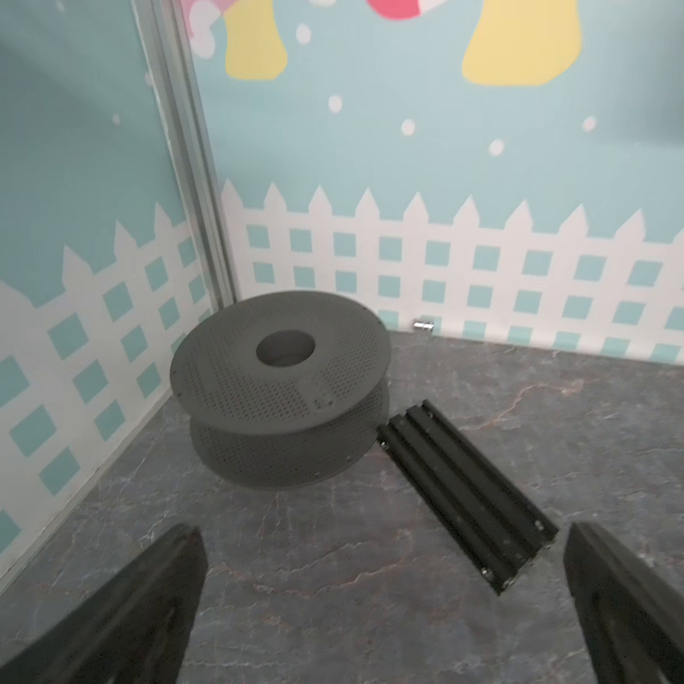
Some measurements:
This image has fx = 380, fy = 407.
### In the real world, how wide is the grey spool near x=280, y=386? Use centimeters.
It measures about 16.6cm.

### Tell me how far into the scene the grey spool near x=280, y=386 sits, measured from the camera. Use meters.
Roughly 0.316m.

